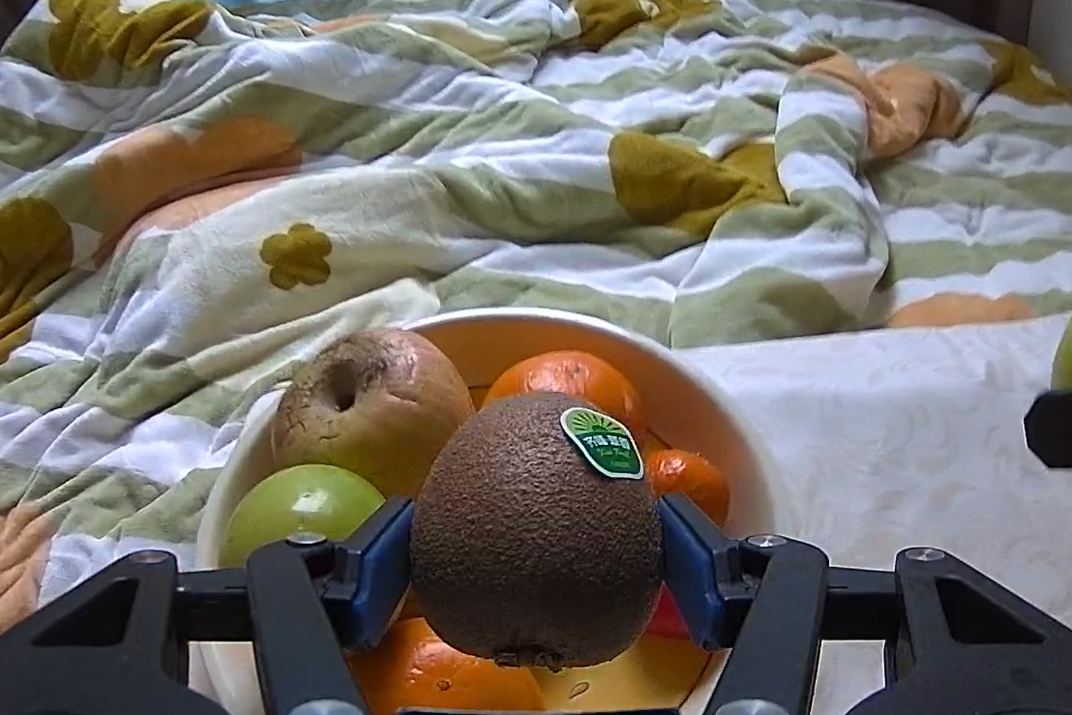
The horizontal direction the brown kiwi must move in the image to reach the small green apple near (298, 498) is left.
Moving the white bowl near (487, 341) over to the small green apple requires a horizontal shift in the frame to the left.
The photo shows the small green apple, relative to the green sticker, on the left.
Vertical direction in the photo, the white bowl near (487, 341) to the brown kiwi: down.
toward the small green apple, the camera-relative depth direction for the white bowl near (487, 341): closer
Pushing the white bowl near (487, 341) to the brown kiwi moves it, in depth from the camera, closer
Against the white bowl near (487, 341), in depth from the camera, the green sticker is closer.
